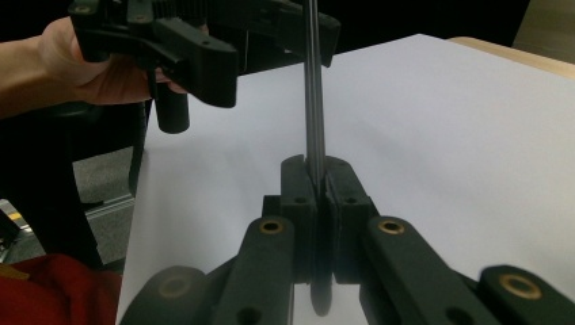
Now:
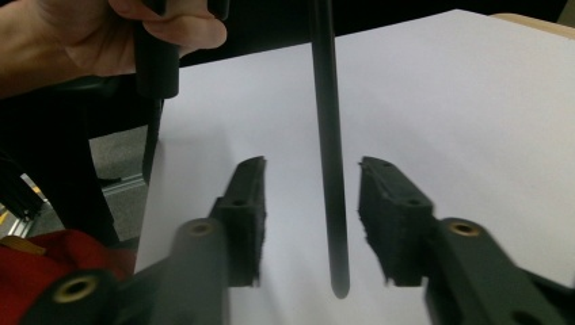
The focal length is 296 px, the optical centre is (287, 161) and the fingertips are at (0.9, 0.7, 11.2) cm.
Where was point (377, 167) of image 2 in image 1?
[331, 166]
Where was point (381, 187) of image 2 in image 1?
[328, 186]
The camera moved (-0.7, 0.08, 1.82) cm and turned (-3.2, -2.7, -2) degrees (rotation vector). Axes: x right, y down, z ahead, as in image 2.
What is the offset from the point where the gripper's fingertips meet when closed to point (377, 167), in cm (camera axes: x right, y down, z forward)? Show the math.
Match in image 1: (331, 166)
Lens distortion: small
Without the rotation = (331, 166) rotated by (3.2, 2.7, 2) degrees = (345, 151)
Parallax in x = 345 − 377 = -32 px
Pixels from centre = 345 − 287 = 58 px
Depth = (focal length × move right − pixels from centre × move ahead) / parallax = (296 × (-0.7) − 58 × 1.82) / (-32) = (-207.2 − 105.56) / (-32) = -312.76 / (-32) = 9.8 cm
Right of the camera = (x − centre x) × depth / focal length = (377 − 287) × 9.8 / 296 = 3.0 cm
Down from the camera = (y − centre y) × depth / focal length = (167 − 161) × 9.8 / 296 = 0.2 cm
From the fingertips = (right, down, depth) − fingertips = (3.0, 0.2, 9.8) − (0.9, 0.7, 11.2) = (2.1, -0.5, -1.4) cm
Would the fingertips close on that exact spot? maybe
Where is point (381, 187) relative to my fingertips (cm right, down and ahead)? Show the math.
Match in image 1: (328, 186)
Lens distortion: small
Without the rotation = (328, 186) rotated by (3.2, 2.7, 2) degrees = (342, 171)
Parallax in x = 342 − 381 = -39 px
Pixels from centre = 342 − 287 = 55 px
Depth = (focal length × move right − pixels from centre × move ahead) / parallax = (296 × (-0.7) − 55 × 1.82) / (-39) = (-207.2 − 100.1) / (-39) = -307.3 / (-39) = 7.9 cm
Right of the camera = (x − centre x) × depth / focal length = (381 − 287) × 7.9 / 296 = 2.5 cm
Down from the camera = (y − centre y) × depth / focal length = (187 − 161) × 7.9 / 296 = 0.7 cm
From the fingertips = (right, down, depth) − fingertips = (2.5, 0.7, 7.9) − (0.9, 0.7, 11.2) = (1.6, 0.0, -3.3) cm
Would the fingertips close on that exact spot? maybe
